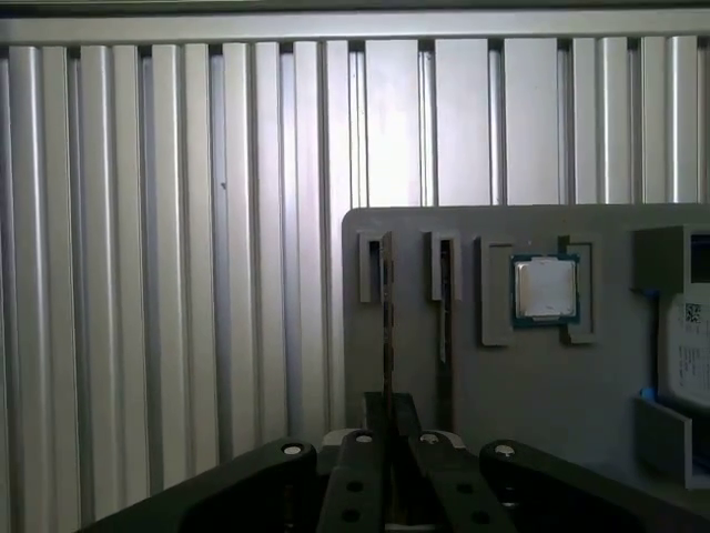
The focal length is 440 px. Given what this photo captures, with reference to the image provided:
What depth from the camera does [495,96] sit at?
9.70 inches

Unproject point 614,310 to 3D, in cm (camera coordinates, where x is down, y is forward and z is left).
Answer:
(2.2, 23.9, -14.2)

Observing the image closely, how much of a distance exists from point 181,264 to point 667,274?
0.253 meters

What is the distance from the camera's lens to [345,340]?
0.791ft

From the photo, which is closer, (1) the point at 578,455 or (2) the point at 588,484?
(2) the point at 588,484

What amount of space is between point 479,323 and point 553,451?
0.272ft

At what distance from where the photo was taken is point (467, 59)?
244mm

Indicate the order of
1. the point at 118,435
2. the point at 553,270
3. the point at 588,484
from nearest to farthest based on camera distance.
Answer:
the point at 588,484 → the point at 553,270 → the point at 118,435

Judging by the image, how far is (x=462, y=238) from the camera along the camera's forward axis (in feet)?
0.779

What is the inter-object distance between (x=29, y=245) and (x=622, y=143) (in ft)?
1.115

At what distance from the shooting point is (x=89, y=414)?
0.248m

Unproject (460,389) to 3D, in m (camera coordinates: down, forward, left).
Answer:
(0.065, 0.240, -0.058)

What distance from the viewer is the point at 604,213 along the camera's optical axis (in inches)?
9.40

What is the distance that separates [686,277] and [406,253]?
133 mm

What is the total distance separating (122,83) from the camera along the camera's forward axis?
0.799ft

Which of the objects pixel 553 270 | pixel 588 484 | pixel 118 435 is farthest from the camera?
pixel 118 435

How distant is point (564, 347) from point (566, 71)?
0.510 ft

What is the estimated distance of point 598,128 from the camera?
24.5 centimetres

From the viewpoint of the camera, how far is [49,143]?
24.4 centimetres

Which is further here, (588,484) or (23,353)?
(23,353)

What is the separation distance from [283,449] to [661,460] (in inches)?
8.40

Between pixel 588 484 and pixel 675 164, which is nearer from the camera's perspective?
pixel 588 484

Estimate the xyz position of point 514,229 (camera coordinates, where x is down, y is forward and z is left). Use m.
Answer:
(-0.023, 0.238, -0.086)
